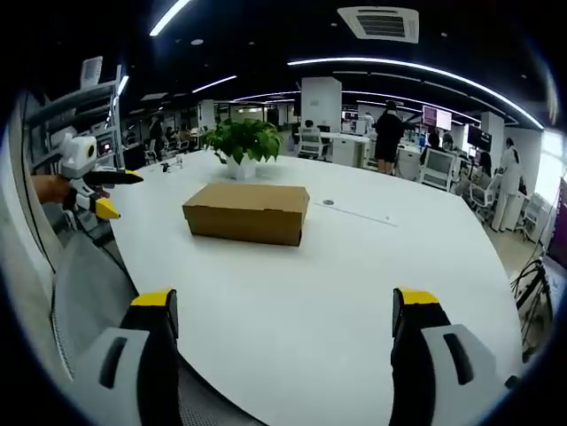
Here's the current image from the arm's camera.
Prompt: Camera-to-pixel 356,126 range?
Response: 4.8m

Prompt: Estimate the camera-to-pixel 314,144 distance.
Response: 3.3m

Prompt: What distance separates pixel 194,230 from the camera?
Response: 0.5m

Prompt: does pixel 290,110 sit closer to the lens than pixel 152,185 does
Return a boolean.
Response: false

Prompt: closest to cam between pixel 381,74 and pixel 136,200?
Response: pixel 136,200

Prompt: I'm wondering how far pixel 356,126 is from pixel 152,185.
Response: 5.4m

